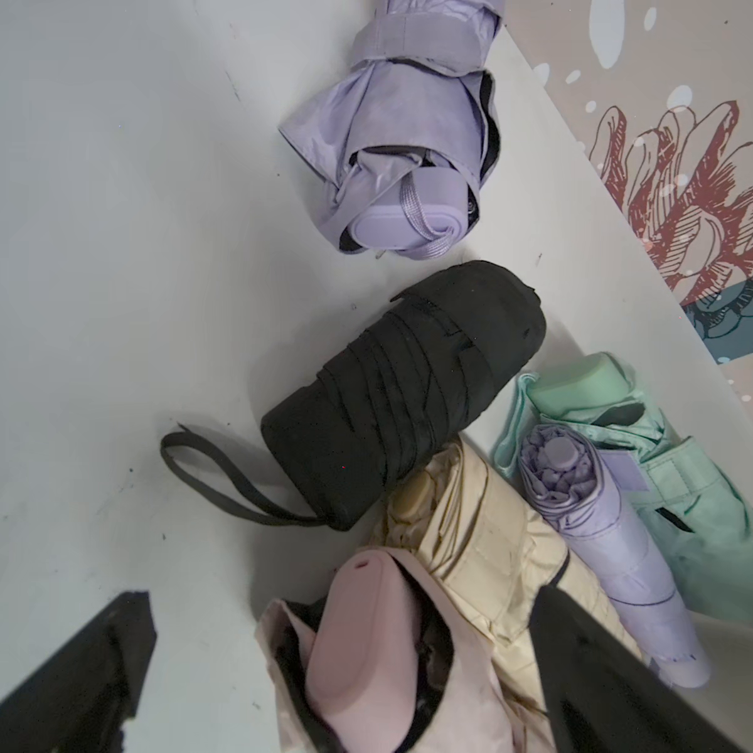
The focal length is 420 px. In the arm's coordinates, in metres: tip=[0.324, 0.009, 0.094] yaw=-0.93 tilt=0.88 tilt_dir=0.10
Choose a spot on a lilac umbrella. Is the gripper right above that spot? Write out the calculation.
Lilac umbrella: at (398, 137)
Going straight down, the gripper lands at: (228, 556)
Error right in the picture ~ 0.049 m
Error up in the picture ~ 0.164 m
Picture right, in the arm's axes = (cos(yaw), sin(yaw)) = (cos(-0.93), sin(-0.93)) = (0.598, -0.802)
Picture up, in the arm's axes = (-sin(yaw), cos(yaw)) = (0.802, 0.598)
Move = error right * picture right + error up * picture up = 0.049 * (0.598, -0.802) + 0.164 * (0.802, 0.598) = (0.161, 0.059) m
New position = tip + move = (0.324, 0.009) + (0.161, 0.059) = (0.485, 0.068) m
Length of the move = sqrt(0.161**2 + 0.059**2) = 0.171 m
Lined up (within 0.02 m)? 0.171 >= 0.02, so no
